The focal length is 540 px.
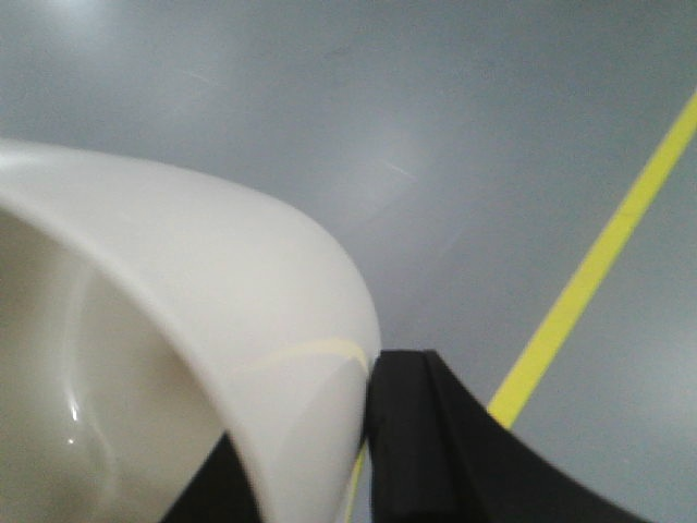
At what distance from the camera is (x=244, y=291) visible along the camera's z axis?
0.093 metres

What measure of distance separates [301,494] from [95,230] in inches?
1.96

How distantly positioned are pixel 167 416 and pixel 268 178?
4.396 ft

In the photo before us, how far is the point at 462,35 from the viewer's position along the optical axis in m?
1.822

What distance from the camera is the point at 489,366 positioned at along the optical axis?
43.88 inches

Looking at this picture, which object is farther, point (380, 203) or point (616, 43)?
point (616, 43)

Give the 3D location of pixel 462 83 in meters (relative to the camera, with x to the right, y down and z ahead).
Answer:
(0.361, -0.494, 1.671)

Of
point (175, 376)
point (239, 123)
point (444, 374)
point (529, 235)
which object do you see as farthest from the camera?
point (239, 123)

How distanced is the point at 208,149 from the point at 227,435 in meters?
1.551

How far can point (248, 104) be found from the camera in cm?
167.3

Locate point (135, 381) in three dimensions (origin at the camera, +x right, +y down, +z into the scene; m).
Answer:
(-0.064, 0.043, 0.166)

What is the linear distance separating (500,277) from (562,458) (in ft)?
1.322

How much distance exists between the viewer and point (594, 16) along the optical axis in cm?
184.0

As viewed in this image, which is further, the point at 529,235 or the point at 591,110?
the point at 591,110

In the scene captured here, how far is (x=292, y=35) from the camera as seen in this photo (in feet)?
6.183

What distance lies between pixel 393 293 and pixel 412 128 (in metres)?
0.566

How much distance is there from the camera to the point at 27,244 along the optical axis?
0.138m

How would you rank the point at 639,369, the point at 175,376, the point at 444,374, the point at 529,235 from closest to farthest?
the point at 444,374 < the point at 175,376 < the point at 639,369 < the point at 529,235

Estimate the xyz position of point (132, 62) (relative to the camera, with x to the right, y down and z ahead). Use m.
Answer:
(-0.729, -0.614, 1.848)

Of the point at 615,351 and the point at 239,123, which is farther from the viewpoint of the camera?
the point at 239,123

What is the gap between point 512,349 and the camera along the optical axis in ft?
3.725

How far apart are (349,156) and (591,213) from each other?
648 millimetres

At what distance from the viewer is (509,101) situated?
160.3 centimetres
